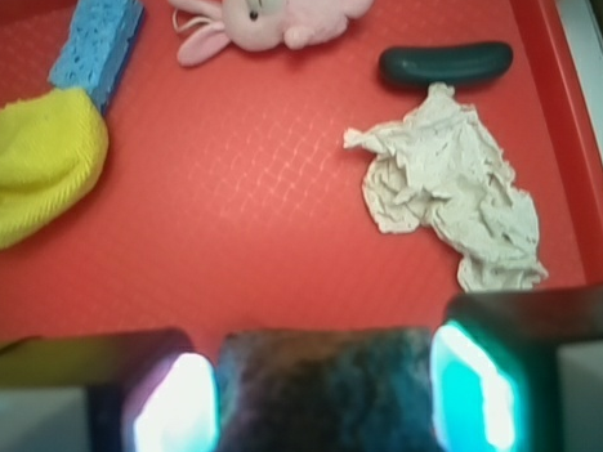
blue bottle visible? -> no
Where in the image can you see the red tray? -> (254, 228)
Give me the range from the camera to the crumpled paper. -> roughly 20.0 centimeters
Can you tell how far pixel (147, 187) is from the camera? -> roughly 22.1 centimeters
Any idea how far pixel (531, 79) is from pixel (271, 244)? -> roughly 17.0 centimeters
